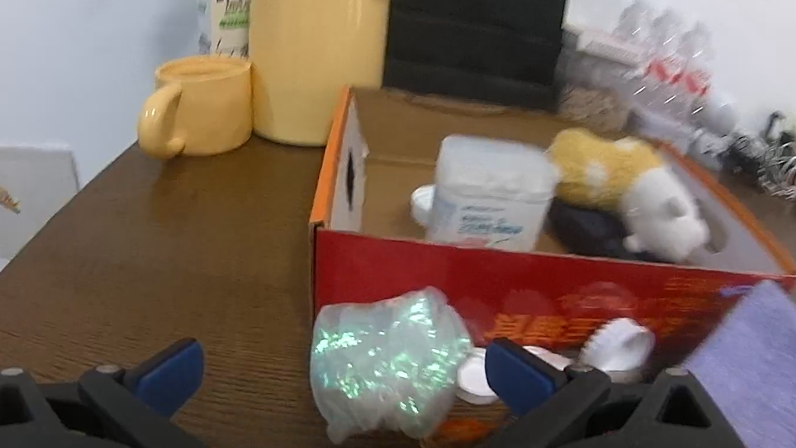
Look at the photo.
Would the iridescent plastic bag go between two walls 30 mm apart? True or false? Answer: False.
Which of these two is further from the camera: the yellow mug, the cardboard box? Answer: The yellow mug.
